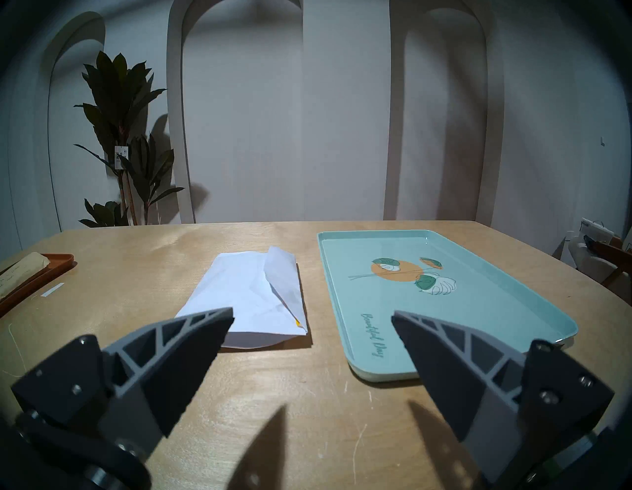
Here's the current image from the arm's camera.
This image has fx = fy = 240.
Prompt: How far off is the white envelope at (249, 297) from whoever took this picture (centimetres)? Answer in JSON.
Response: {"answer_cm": 22.6}

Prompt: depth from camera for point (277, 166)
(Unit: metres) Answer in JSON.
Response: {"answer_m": 1.580}

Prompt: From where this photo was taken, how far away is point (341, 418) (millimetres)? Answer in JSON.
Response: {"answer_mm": 143}

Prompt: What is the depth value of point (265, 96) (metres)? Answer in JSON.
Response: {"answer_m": 1.440}

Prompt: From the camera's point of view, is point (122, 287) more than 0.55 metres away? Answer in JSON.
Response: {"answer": false}

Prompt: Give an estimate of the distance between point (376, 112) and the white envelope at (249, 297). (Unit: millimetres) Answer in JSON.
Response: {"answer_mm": 1440}

